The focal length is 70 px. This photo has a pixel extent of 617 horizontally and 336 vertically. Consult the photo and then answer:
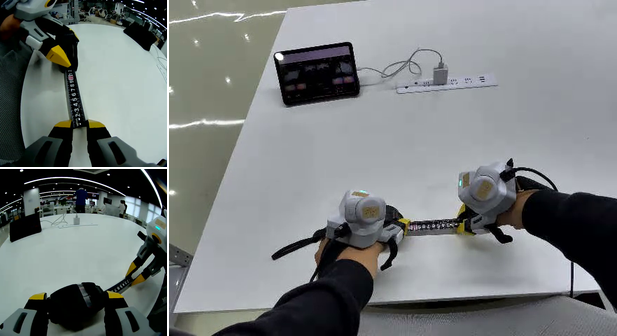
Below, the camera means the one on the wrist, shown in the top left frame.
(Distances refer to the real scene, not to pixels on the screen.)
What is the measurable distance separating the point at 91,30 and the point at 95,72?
0.985ft

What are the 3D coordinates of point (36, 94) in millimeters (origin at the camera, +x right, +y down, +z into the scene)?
(-107, 26, 144)

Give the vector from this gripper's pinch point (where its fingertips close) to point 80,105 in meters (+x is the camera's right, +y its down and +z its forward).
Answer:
(0.001, -0.028, 0.003)

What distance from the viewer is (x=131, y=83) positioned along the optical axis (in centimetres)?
17.3

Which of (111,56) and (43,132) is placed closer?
(43,132)

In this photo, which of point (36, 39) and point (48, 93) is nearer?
point (36, 39)

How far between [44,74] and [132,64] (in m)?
0.278

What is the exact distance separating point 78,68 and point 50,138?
0.533 ft

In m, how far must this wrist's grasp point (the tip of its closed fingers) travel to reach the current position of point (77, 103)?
0.031

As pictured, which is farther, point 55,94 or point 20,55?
point 20,55

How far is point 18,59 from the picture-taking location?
0.548 feet

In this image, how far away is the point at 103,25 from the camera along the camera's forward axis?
1.322 ft

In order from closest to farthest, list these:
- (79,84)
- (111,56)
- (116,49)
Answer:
(79,84)
(111,56)
(116,49)

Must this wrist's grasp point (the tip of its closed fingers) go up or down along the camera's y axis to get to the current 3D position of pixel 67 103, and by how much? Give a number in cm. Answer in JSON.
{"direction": "up", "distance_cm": 2.8}

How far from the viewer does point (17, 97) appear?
0.132 meters

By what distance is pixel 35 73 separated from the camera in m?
0.173

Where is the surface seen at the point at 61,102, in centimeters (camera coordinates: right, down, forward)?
(-4.2, 3.8, 14.0)

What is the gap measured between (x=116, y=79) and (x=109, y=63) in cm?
5.6

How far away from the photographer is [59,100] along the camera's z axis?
5.59 inches

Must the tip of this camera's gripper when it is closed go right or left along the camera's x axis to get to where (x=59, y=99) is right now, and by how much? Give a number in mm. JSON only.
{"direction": "left", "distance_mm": 43}

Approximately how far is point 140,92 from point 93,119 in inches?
5.93

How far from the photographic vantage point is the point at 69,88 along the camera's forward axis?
140 millimetres

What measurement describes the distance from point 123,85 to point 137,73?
8.7 centimetres

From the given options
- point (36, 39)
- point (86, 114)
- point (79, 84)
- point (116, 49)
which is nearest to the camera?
point (36, 39)

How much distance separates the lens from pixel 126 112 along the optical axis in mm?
135

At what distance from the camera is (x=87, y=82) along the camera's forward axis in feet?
0.542

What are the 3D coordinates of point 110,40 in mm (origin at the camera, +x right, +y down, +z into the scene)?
(128, -198, 281)
